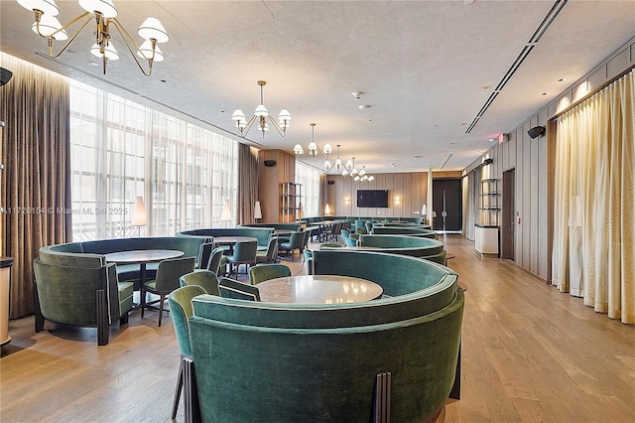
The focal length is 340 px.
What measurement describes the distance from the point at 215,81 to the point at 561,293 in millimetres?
6346

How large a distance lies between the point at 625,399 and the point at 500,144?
820 centimetres

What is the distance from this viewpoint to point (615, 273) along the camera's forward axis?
13.8ft

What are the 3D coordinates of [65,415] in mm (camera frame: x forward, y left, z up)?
(2299, 1680, -1362)

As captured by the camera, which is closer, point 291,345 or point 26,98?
point 291,345

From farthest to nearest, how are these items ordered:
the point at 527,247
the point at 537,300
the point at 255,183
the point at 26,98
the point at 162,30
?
the point at 255,183 → the point at 527,247 → the point at 537,300 → the point at 26,98 → the point at 162,30

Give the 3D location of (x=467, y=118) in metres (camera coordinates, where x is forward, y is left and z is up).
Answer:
(7.30, -3.19, 1.97)

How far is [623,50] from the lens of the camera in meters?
3.98

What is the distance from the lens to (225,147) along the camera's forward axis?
920cm

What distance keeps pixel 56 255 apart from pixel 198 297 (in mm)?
2846

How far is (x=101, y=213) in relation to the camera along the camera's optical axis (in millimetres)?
5641

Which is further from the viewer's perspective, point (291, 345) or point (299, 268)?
point (299, 268)

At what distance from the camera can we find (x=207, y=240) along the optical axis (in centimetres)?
566

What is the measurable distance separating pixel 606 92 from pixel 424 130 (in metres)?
4.15

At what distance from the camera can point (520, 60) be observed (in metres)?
4.30

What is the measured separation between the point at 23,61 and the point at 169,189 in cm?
318

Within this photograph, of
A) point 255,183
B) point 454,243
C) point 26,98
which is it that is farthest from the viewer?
point 454,243

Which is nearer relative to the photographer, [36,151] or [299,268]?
[36,151]

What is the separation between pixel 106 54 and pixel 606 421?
4.50 meters

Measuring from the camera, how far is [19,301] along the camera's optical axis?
4250mm

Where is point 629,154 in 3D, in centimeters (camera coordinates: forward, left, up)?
(405, -367, 67)

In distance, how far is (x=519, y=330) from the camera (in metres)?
3.95

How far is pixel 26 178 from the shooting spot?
436cm
